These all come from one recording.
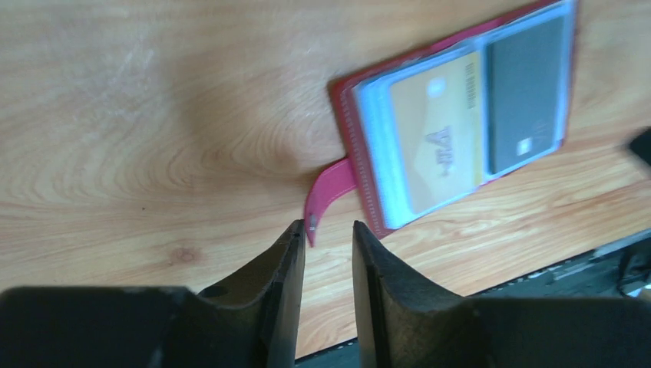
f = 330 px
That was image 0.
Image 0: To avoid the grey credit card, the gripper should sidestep left.
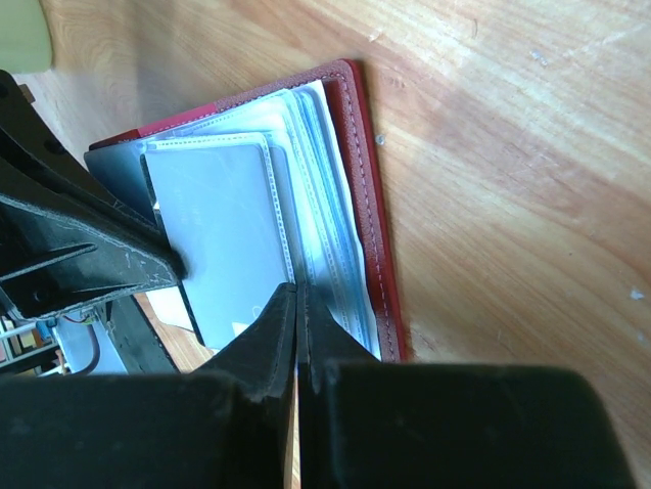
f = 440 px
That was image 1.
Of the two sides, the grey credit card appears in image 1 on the left.
